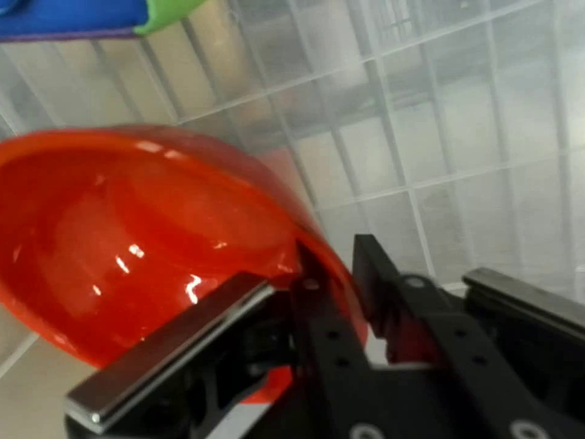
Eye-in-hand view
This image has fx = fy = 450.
Depth check: which is nearer the camera, the point at (317,220) or the point at (258,88)?
the point at (258,88)
how far is it the point at (370,253) to the point at (47,421)
Report lengths in inches.
7.8 inches
Camera-to-point at (209,400) range? Report lengths in inches.
3.9 inches
